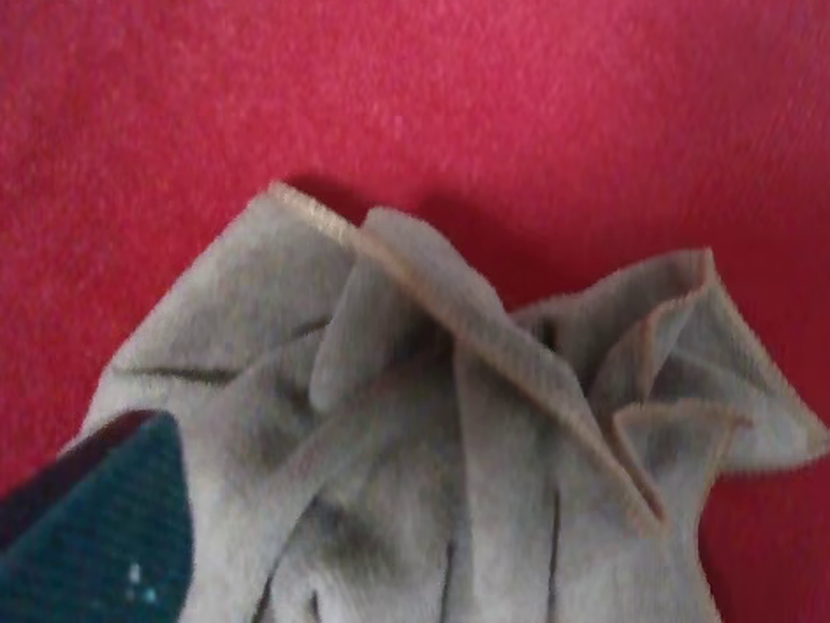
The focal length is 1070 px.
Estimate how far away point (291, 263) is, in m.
0.264
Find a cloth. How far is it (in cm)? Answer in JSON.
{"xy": [412, 454], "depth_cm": 23.7}
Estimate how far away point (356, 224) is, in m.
0.278
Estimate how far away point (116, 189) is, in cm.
26.1
